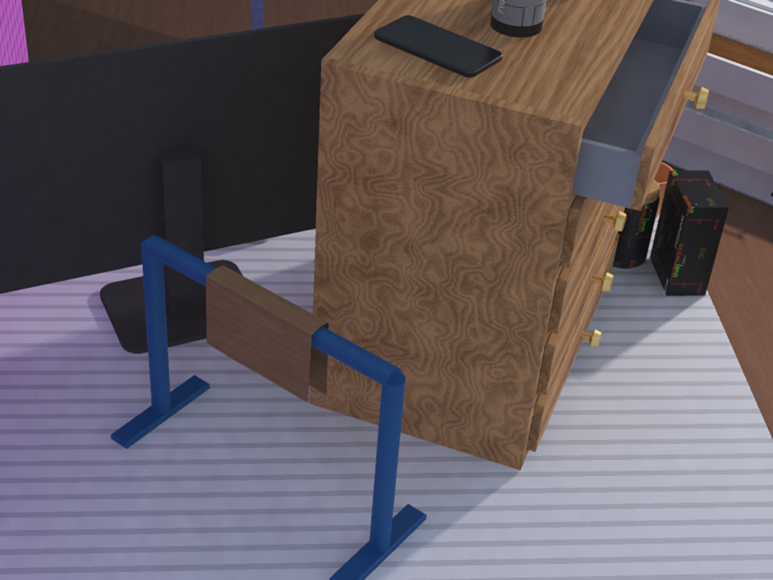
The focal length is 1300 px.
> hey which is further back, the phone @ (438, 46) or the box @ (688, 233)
box
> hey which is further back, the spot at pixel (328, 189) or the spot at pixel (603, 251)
spot at pixel (603, 251)
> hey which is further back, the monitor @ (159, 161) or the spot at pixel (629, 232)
spot at pixel (629, 232)
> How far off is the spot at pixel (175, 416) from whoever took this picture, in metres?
1.79
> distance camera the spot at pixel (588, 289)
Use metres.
1.82
